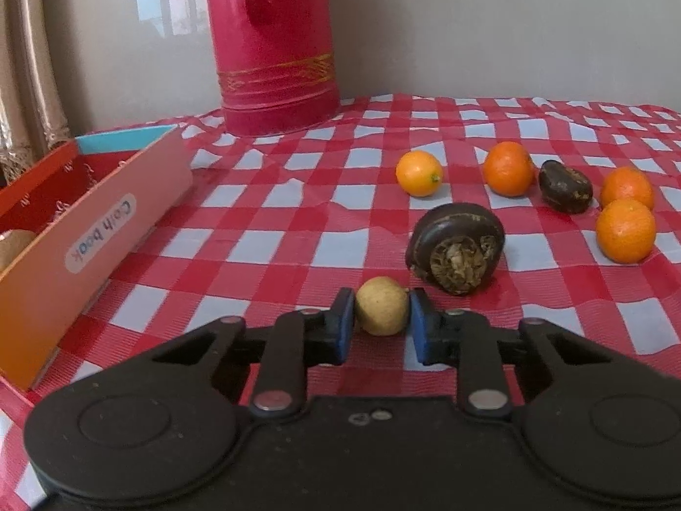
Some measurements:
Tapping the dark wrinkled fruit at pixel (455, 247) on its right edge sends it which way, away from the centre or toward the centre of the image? toward the centre
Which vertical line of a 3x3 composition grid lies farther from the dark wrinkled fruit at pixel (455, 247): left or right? left
